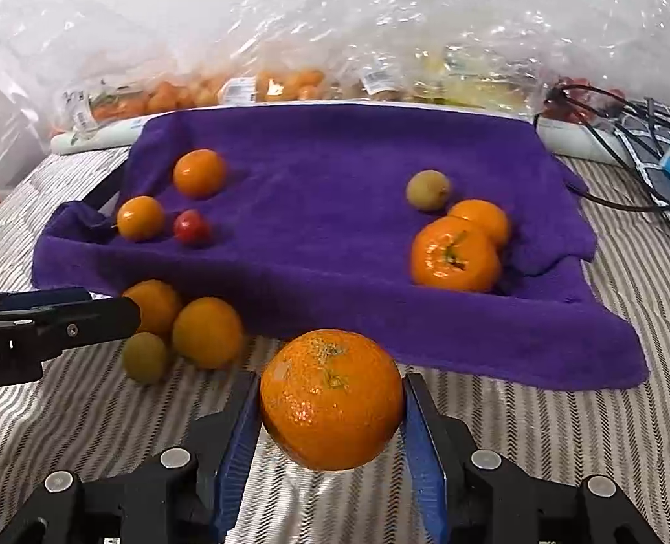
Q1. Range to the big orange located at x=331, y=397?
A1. approximately 0.098m

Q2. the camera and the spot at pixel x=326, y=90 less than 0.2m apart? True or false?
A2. false

